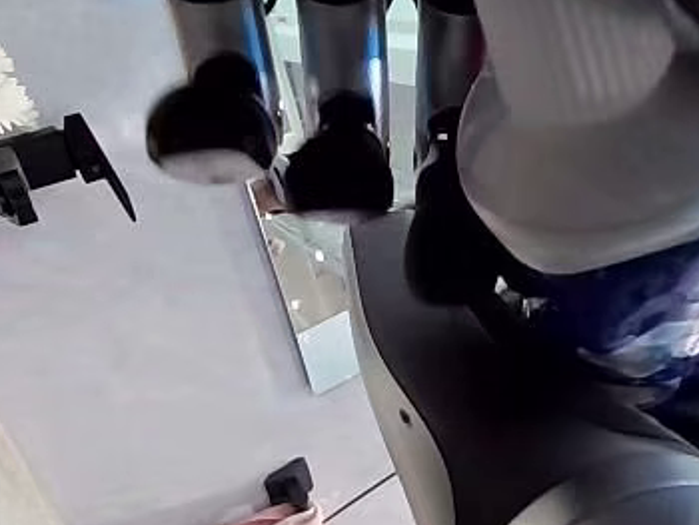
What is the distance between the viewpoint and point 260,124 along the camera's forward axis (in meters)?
0.113

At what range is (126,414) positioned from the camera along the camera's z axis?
2.352 feet

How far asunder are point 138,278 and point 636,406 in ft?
2.033

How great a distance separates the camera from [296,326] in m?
0.778

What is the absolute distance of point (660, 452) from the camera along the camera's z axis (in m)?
0.086

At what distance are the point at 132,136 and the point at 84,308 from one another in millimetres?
178

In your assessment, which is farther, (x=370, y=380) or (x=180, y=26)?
(x=370, y=380)

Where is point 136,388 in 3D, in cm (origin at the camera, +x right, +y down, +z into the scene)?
(-22.5, 13.4, 71.0)

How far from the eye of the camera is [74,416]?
0.687 metres

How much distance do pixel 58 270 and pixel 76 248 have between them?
2.6 centimetres

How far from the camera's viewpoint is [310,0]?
11.4cm

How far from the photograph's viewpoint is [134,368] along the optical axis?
0.699 meters

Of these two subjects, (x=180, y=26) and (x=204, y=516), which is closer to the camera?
(x=180, y=26)

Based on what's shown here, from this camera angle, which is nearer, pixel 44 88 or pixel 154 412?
pixel 44 88

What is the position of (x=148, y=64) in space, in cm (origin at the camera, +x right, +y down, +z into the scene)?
(-18.6, -18.5, 58.4)

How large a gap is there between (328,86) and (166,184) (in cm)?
54.5

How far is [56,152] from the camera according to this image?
0.510 meters

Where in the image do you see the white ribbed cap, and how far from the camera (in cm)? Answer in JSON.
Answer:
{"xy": [578, 82], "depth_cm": 6.5}
